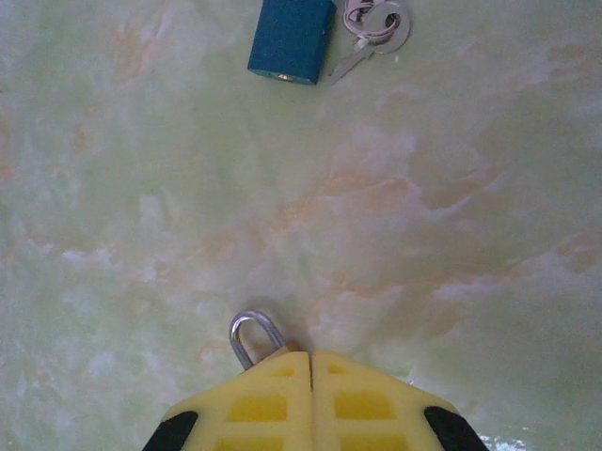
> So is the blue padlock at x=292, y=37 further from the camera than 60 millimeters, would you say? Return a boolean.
True
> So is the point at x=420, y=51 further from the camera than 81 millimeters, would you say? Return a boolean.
True
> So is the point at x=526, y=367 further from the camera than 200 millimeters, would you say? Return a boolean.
False
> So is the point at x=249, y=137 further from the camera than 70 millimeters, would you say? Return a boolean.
True
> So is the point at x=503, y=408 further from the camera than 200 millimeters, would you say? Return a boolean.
False
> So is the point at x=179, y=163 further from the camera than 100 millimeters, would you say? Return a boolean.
True
